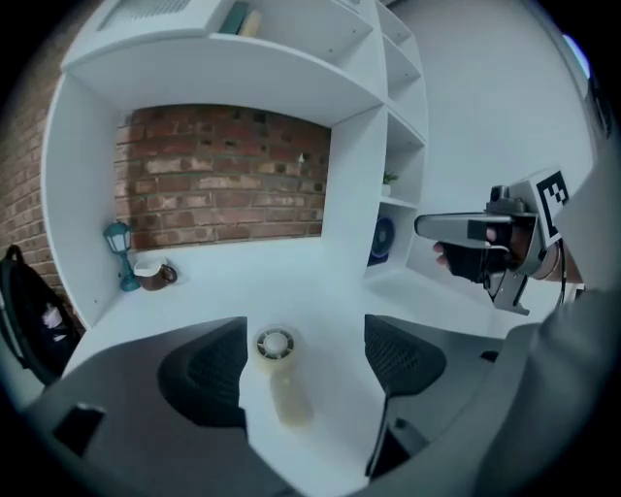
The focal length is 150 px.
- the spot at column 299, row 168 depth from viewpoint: 22 in.
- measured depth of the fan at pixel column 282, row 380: 7 in.
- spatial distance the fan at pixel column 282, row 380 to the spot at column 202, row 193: 22 in.
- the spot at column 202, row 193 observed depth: 16 in.
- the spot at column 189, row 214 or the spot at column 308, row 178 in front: The spot at column 189, row 214.
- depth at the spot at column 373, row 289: 16 in.
